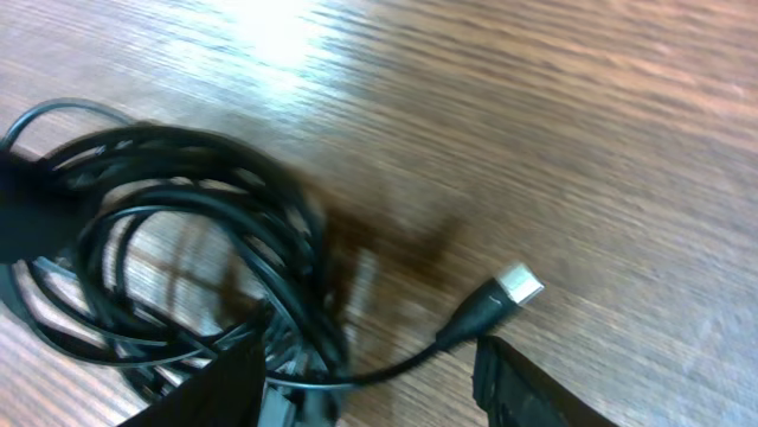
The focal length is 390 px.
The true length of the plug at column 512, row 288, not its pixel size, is 34 mm.
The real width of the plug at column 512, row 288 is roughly 11 mm.
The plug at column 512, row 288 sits 107 mm from the camera.
